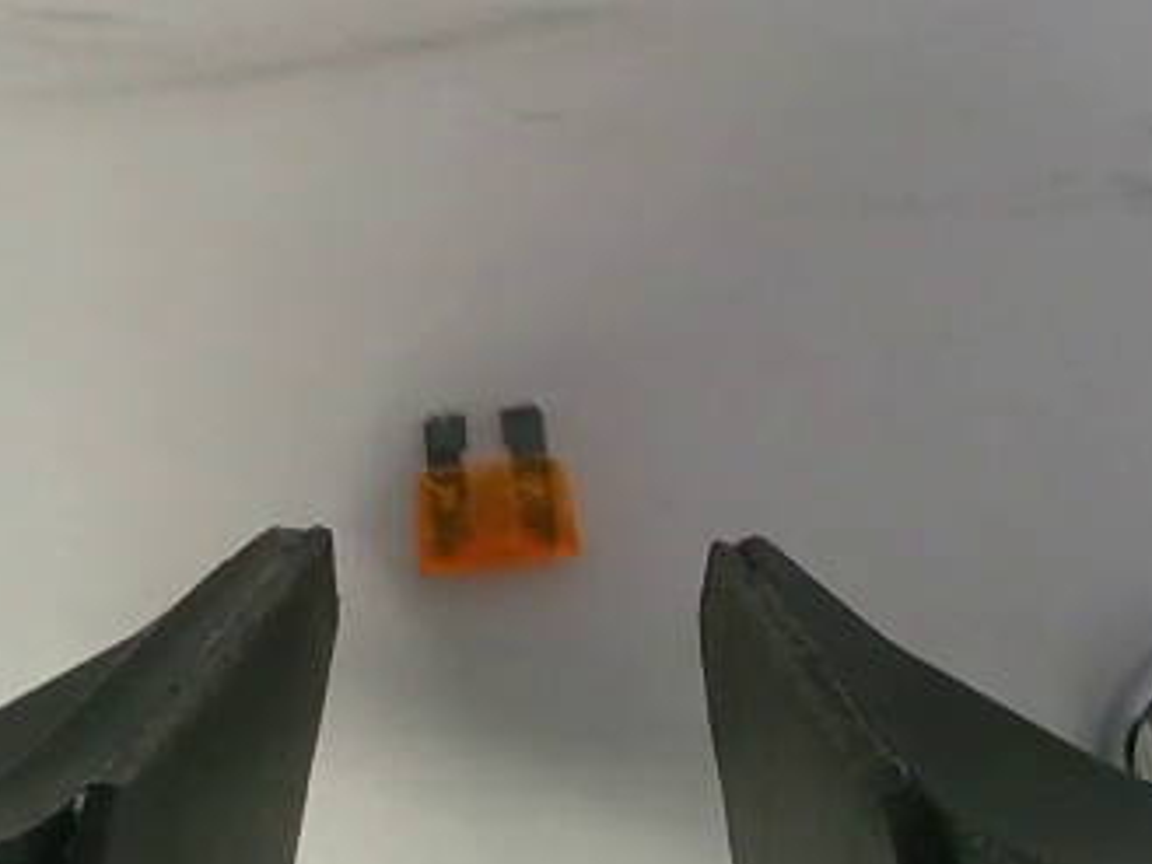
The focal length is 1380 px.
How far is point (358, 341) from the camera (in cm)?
16.2
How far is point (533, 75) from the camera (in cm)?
16.2
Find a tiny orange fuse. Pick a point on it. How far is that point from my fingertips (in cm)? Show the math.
Where the fingertips would meet: at (489, 564), depth ≈ 14.9 cm
Tiny orange fuse: at (498, 512), depth ≈ 16.2 cm
Ahead = object depth − fingertip depth = 16.2 − 14.9 = 1.3 cm
Right of the fingertips ≈ 0.1 cm
Down from the fingertips ≈ -0.4 cm
Straight-line distance = √(ahead² + right² + down²) = √(1.3² + 0.1² + (-0.4)²) = 1.4 cm
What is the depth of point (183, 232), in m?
0.160
